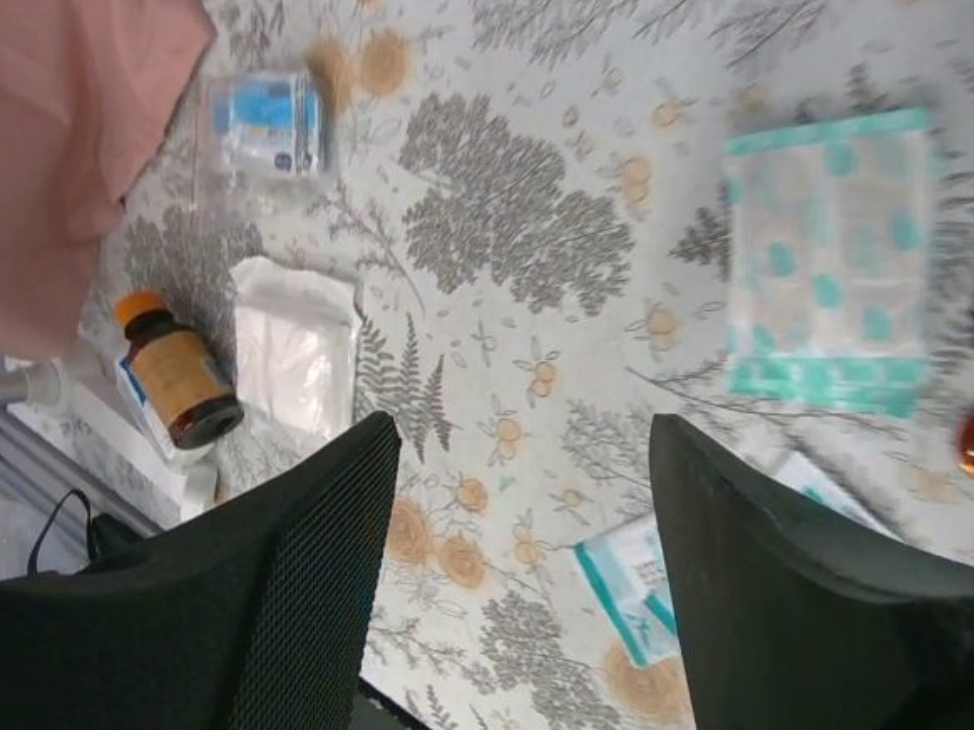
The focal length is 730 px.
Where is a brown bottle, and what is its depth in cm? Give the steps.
Position in the image: (173, 365)
Endpoints: (130, 295), (215, 437)
Apparent size = sqrt((215 - 130)**2 + (437 - 295)**2) = 165 px
Actual size ~ 10.3 cm
Depth = focal length * actual size / apparent size = 730 * 10.3 / 165 = 45.6 cm
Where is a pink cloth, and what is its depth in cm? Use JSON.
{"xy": [10, 39], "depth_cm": 42.2}
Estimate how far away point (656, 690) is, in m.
0.320
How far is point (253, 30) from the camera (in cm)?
38.6
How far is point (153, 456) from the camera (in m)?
0.481
